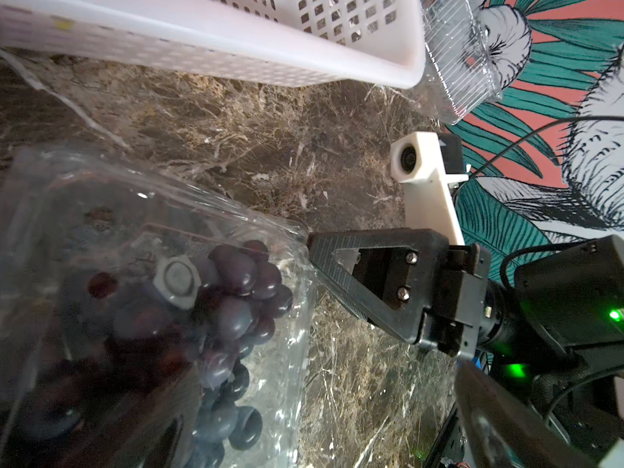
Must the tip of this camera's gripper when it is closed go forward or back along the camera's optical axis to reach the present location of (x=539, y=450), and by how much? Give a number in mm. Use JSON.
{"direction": "back", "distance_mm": 39}

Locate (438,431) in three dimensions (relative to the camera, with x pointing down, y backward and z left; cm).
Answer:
(29.5, -41.6, -20.3)

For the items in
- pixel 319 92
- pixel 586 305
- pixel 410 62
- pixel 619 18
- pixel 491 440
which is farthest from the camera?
pixel 619 18

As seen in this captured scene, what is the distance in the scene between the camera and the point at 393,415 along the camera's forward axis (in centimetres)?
33.1

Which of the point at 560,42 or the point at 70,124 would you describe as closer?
the point at 70,124

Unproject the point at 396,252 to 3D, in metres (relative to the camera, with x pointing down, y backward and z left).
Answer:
(0.011, -0.160, -0.052)

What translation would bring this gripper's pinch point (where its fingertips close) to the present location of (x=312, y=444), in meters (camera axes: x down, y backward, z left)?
(0.129, -0.144, 0.004)

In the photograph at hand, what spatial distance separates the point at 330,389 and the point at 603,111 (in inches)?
22.37

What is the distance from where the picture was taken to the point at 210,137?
188 millimetres

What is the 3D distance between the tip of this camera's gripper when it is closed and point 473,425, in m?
0.05

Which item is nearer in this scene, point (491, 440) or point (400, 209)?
point (491, 440)

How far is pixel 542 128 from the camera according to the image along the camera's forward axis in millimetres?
437

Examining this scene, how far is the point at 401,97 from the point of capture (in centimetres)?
38.2

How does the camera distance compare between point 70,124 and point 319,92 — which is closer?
point 70,124

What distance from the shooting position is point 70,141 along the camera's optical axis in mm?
139

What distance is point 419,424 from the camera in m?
0.38

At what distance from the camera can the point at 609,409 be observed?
16.7 cm

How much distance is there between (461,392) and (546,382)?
0.13 metres

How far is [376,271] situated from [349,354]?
146mm

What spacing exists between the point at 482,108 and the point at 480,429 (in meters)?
0.59

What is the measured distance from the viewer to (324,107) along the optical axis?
0.875 feet

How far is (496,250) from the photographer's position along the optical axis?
1.776 feet

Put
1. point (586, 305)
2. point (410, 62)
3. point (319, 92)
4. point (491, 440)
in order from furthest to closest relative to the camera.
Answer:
point (319, 92) → point (410, 62) → point (586, 305) → point (491, 440)

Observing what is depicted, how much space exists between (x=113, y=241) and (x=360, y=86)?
290 millimetres

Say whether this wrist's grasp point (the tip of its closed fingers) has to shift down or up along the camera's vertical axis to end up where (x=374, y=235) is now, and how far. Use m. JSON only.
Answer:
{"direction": "up", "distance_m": 0.047}

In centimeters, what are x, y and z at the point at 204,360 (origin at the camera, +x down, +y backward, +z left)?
(5.4, -12.5, 4.9)

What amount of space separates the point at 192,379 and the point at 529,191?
2.001 ft
